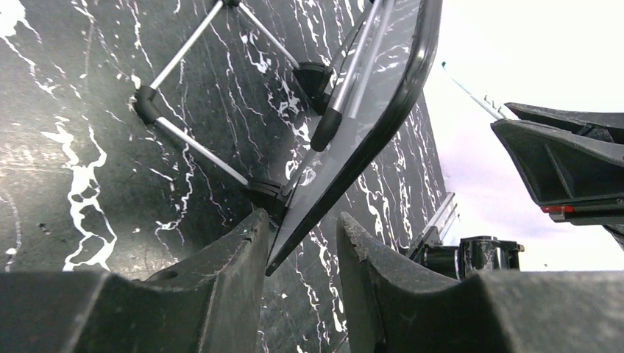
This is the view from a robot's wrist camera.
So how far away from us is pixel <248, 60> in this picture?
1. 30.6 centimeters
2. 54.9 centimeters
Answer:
1.
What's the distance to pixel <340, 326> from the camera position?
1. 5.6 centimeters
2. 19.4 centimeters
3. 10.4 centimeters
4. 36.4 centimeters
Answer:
4.
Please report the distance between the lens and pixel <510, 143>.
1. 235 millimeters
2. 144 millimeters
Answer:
1.
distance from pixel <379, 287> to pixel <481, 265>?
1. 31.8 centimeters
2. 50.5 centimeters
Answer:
2.
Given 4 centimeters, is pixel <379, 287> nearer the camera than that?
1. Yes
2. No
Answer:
2.
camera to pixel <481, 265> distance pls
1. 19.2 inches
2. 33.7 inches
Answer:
1.
